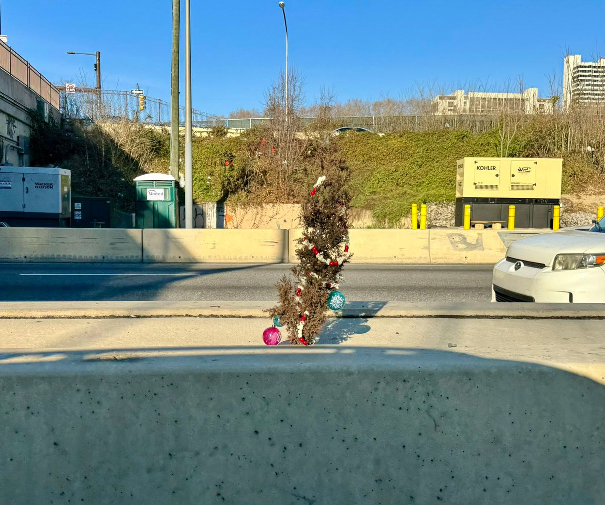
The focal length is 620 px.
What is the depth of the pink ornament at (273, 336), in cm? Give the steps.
Edges: (272, 325), (272, 345)
True size ≈ 13.0 cm
Apparent size = 345 − 325 = 20 px
Distance from the camera = focal length × true size / apparent size = 620 × 13.0 / 20 = 403.0 cm
